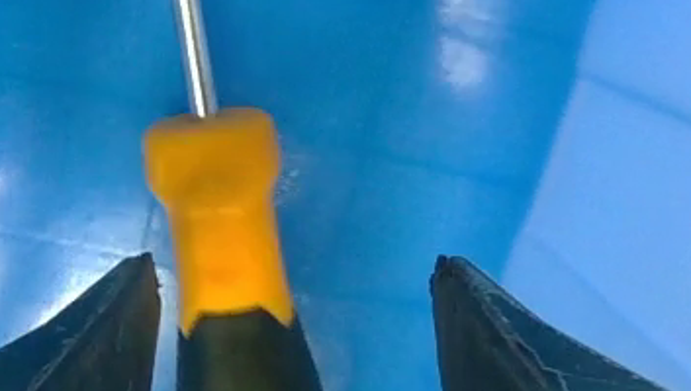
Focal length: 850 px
**Depth to the surface at x=507, y=49, please. I need it in inches.**
From where the picture was taken, the surface at x=507, y=49 is about 7 in away.

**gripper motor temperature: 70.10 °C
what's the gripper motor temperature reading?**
the gripper motor temperature is 70.10 °C.

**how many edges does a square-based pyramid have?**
eight edges

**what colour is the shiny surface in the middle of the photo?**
it's blue.

**The screwdriver at x=233, y=274 and the surface at x=455, y=61: distance? I need it in inches.**
The screwdriver at x=233, y=274 and the surface at x=455, y=61 are 3 in apart.

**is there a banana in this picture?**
no, there isn't one.

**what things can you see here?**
there's a screwdriver with an orange and black handle, a shiny blue surface, and two dark gripper fingers.

**Which of the two, the surface at x=333, y=331 or the screwdriver at x=233, y=274, is further from the camera?**
For the surface at x=333, y=331 versus the screwdriver at x=233, y=274, the deeper object is the surface at x=333, y=331.

